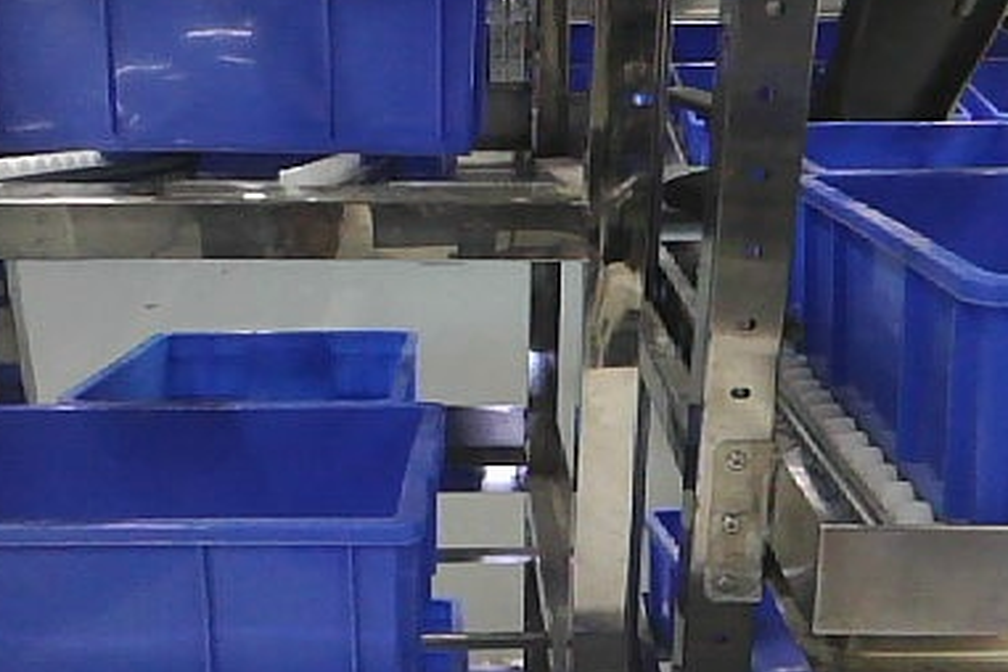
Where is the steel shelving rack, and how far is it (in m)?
(853, 596), 0.772 m
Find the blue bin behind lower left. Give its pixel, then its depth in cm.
(239, 363), 161.6 cm
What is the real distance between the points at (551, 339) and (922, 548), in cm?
96.9
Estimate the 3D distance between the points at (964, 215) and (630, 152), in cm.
52.9
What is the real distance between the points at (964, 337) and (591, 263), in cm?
22.5
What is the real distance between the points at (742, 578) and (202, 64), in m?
0.649
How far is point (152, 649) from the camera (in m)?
0.898
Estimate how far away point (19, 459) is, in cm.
120.8
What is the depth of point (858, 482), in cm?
93.7
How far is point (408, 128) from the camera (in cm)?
116.5
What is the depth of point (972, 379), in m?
0.763
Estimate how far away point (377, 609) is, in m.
0.890
